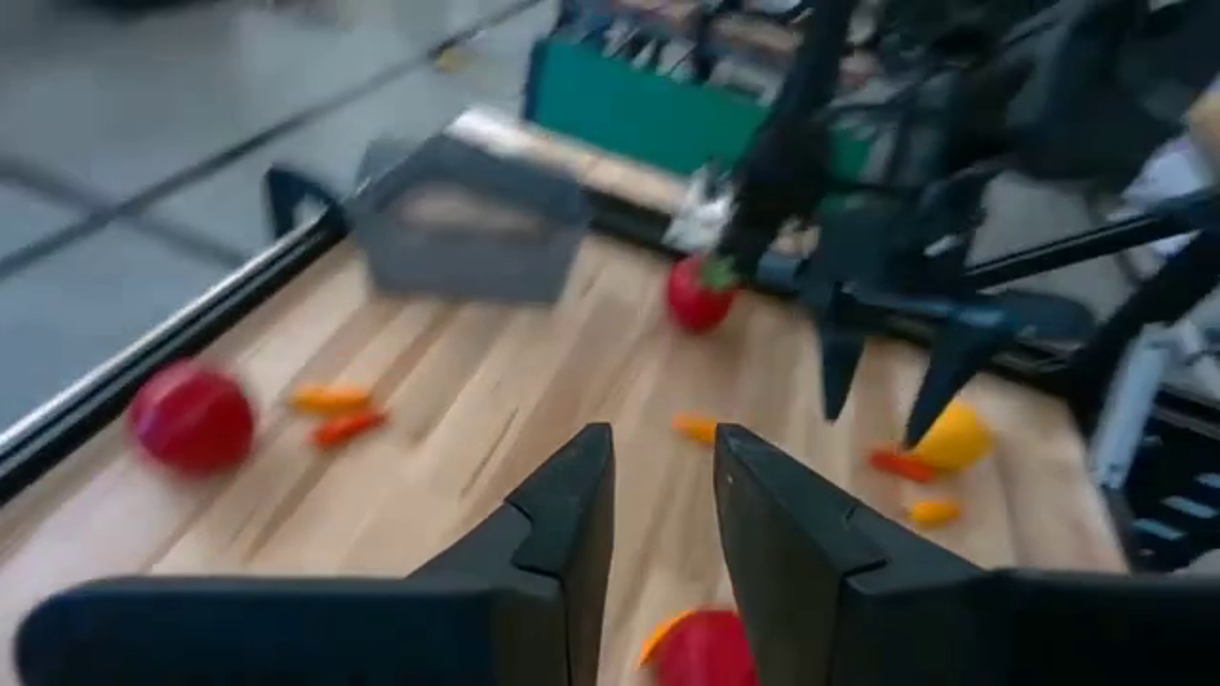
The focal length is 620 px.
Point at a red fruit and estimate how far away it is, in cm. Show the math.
Pixel: (193, 412)
Endpoints: (170, 467), (218, 372)
Size in the image = √((218 - 170)² + (467 - 372)²) = 106 px
True size ≈ 6.0 cm
Depth = focal length × true size / size in the image = 620 × 6.0 / 106 = 35.1 cm
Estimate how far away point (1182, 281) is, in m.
0.524
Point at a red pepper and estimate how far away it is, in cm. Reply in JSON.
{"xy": [887, 460], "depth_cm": 50.5}
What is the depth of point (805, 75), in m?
0.544
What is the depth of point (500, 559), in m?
0.060
